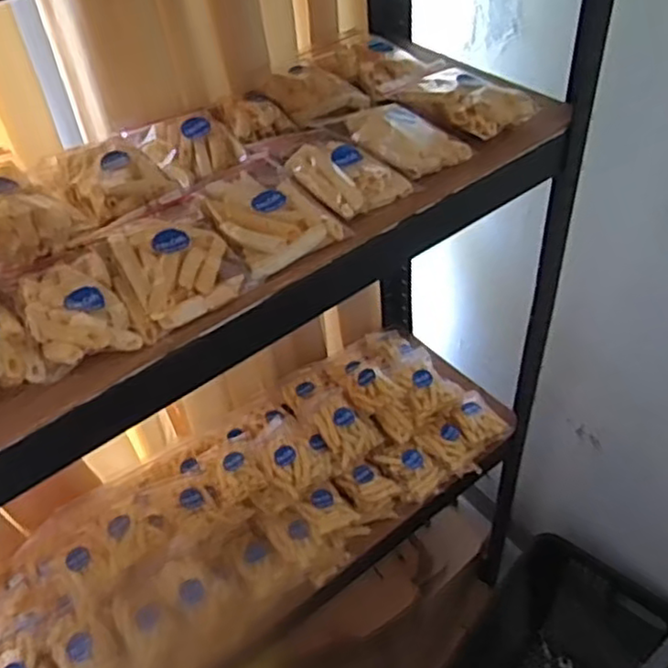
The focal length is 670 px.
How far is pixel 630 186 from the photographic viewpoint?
869 mm

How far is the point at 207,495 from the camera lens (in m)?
0.86

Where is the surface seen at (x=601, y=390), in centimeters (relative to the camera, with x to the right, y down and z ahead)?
(43.5, 9.1, 109.6)

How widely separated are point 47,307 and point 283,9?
18.76 inches

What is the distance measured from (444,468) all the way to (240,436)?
290mm

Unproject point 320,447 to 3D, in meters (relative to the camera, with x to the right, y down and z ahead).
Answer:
(-0.018, 0.156, 0.923)

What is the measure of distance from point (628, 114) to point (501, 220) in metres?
0.26

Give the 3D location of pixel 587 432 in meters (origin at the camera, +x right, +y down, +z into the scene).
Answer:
(0.432, 0.168, 1.152)

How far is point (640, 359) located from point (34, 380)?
849 millimetres

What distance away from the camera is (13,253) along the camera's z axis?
53.4 cm

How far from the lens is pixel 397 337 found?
3.645 ft

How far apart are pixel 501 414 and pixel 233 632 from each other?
20.29 inches

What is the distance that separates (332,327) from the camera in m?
1.17

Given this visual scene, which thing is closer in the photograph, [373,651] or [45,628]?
[45,628]

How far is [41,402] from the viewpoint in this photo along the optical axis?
0.47 m

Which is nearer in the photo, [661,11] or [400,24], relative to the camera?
[661,11]

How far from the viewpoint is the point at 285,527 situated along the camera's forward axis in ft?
2.89

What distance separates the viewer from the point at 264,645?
46.67 inches

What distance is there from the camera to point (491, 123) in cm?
63.5

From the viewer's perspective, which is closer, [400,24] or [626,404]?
[400,24]

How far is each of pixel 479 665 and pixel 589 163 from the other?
97.0 cm

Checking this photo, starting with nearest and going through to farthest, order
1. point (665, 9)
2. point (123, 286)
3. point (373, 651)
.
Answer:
point (123, 286) < point (665, 9) < point (373, 651)

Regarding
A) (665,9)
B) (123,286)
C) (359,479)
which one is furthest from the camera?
(359,479)
